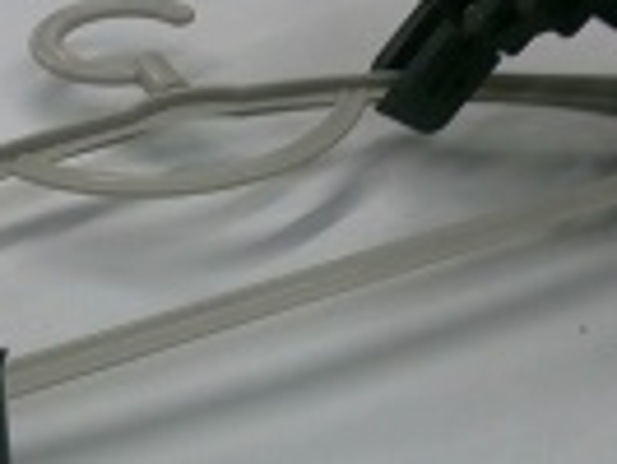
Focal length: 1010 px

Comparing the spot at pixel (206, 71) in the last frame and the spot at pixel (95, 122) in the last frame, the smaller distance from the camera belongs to the spot at pixel (95, 122) in the last frame.
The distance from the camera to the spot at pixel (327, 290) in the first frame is 30 centimeters.
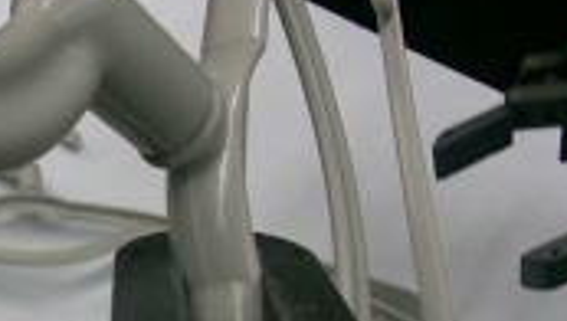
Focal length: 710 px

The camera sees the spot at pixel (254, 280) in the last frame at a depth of 9 centimeters.
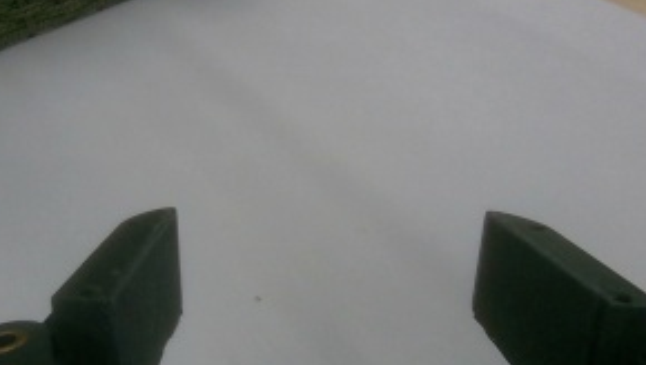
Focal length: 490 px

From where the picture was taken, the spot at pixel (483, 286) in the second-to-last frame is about 44 centimeters away.
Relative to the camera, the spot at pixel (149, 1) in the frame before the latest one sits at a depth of 57 centimeters.
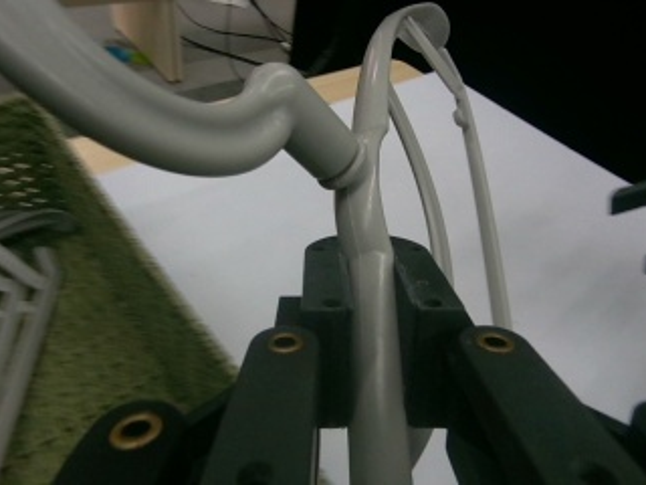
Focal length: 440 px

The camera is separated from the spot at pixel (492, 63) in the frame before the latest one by 34 centimeters.
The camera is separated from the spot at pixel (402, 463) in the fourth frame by 7 centimeters.
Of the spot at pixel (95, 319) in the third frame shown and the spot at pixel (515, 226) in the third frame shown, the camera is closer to the spot at pixel (95, 319) in the third frame shown.
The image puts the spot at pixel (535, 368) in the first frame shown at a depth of 29 centimeters.
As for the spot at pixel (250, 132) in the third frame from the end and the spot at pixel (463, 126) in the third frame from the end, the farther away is the spot at pixel (250, 132) in the third frame from the end.
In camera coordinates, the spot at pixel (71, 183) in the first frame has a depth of 32 centimeters.
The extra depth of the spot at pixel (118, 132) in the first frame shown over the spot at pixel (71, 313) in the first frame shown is 6 centimeters.
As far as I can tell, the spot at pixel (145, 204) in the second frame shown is 41 centimeters from the camera.
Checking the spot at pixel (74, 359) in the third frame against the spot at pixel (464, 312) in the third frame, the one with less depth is the spot at pixel (74, 359) in the third frame.
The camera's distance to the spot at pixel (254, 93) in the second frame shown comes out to 52 centimeters.
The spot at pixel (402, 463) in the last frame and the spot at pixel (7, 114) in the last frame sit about 37 centimeters from each other.
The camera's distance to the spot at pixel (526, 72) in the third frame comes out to 33 centimeters.
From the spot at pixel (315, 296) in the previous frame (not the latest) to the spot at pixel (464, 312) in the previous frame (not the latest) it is 7 centimeters.
